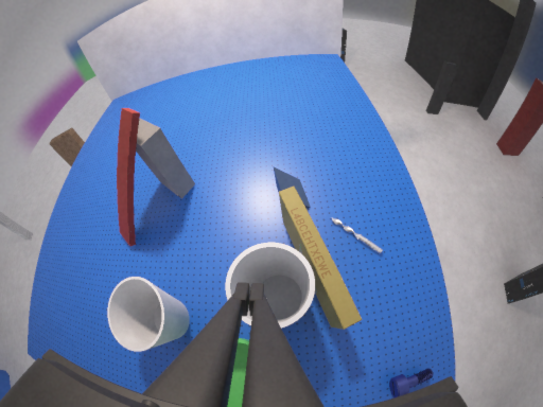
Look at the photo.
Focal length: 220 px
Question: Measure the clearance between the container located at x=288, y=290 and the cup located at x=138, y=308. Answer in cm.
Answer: 7.6cm.

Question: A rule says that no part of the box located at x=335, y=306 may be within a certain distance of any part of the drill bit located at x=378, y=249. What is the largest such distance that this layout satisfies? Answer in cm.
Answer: 4.4cm.

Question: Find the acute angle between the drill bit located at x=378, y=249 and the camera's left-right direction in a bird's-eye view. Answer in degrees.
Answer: 41°.

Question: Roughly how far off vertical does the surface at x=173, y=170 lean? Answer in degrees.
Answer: 0°.

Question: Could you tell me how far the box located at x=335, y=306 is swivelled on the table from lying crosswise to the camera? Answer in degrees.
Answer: 69°.

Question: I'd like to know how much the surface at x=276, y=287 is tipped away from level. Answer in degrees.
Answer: 0°.

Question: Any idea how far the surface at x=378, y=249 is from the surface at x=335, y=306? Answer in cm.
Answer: 13.0cm.

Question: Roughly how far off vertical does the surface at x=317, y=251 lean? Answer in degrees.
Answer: 90°.

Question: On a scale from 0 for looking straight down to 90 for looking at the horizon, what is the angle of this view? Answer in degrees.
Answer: 31°.

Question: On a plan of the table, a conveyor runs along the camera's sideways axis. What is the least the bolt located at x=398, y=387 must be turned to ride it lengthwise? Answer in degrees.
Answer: 7°.

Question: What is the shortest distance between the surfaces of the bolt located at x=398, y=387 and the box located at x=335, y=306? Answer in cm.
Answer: 10.1cm.

